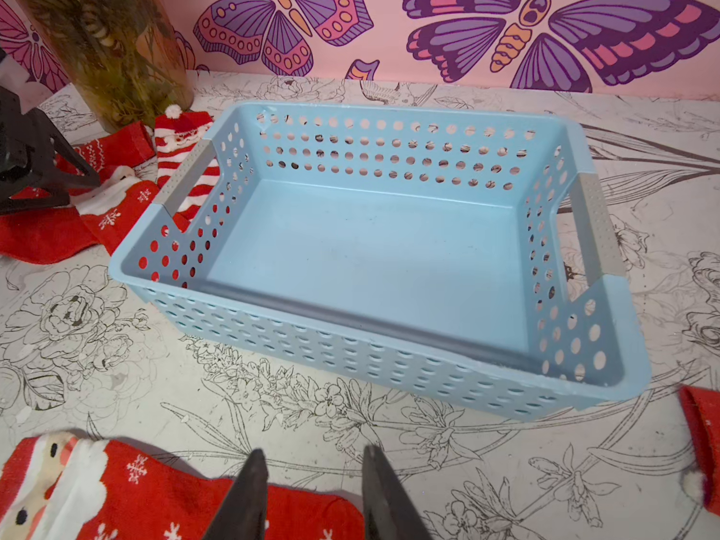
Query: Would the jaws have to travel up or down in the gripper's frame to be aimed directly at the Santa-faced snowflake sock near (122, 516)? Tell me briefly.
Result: Go down.
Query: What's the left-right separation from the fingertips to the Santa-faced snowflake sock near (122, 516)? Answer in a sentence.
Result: To be in line with the Santa-faced snowflake sock near (122, 516), the fingertips should slide 11.7 centimetres to the left.
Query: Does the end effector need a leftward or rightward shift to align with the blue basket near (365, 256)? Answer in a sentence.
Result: Compared with the jaws, the blue basket near (365, 256) is off to the right.
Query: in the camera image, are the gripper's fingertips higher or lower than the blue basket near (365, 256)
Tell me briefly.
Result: In the camera image, the gripper's fingertips appear lower than the blue basket near (365, 256).
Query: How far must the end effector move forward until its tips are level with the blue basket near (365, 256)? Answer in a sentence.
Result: Looking down the gripper's axis, the fingertips are behind the blue basket near (365, 256) by 21.2 centimetres.
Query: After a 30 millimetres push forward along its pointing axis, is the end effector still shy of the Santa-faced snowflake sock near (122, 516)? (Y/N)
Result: Y
